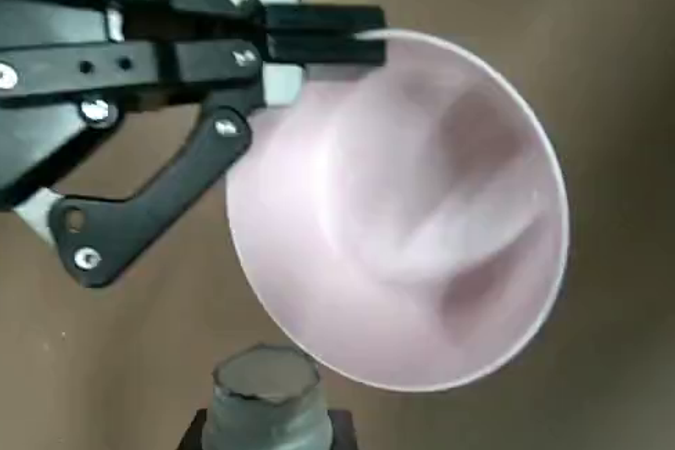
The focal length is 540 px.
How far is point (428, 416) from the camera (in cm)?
37.1
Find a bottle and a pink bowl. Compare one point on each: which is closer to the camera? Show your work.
Bottle: pixel (269, 427), depth ≈ 12.2 cm
Pink bowl: pixel (399, 209), depth ≈ 22.2 cm
Comparison: 12.2 < 22.2
Answer: bottle
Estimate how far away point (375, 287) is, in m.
0.226
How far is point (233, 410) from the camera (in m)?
0.123
